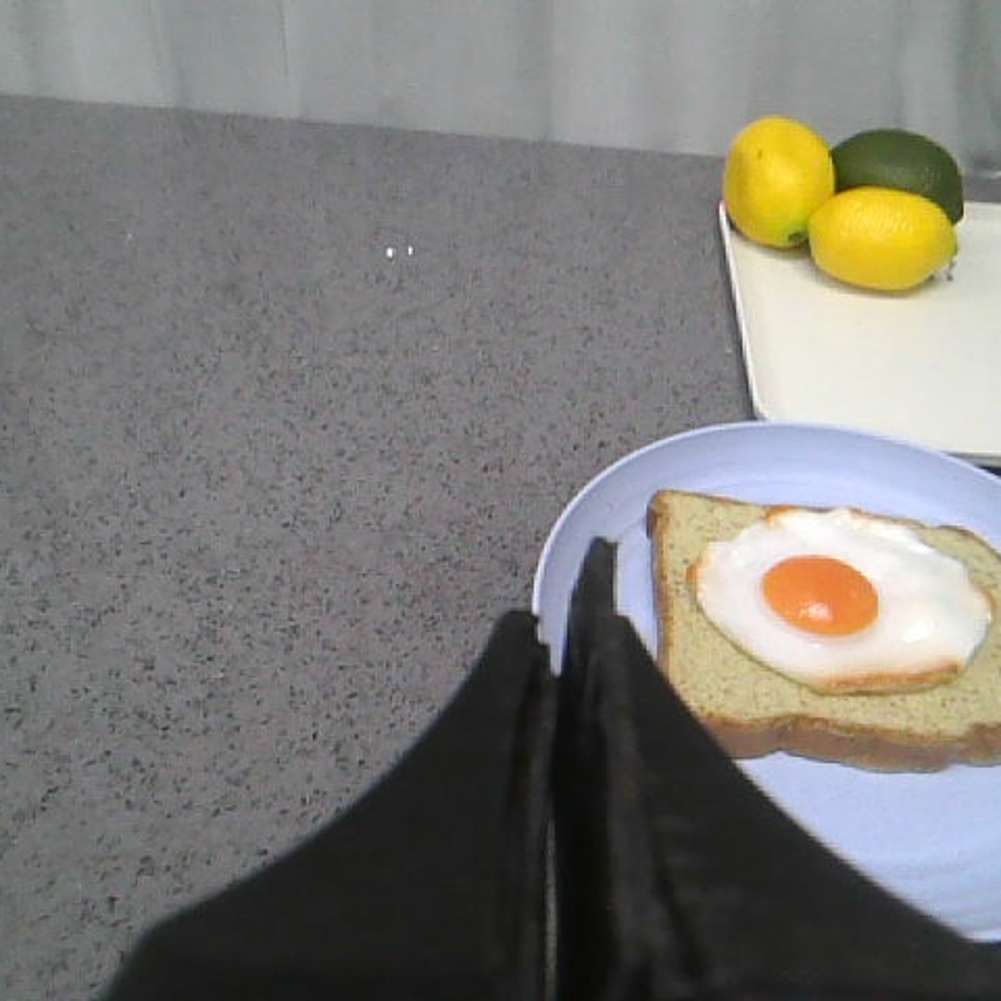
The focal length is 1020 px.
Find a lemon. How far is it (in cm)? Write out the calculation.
Position in the image: (778, 161)
Edge pixels: (742, 233), (807, 126)
Size in pixels = √((807 - 742)² + (233 - 126)²) = 125 px
True size ≈ 7.2 cm
Depth = focal length · true size / size in pixels = 1020 · 7.2 / 125 = 58.8 cm
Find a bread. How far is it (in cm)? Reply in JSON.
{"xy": [983, 718], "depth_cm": 34.2}
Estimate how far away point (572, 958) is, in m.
0.088
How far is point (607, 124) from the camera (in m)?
0.731
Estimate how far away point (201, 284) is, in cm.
56.0
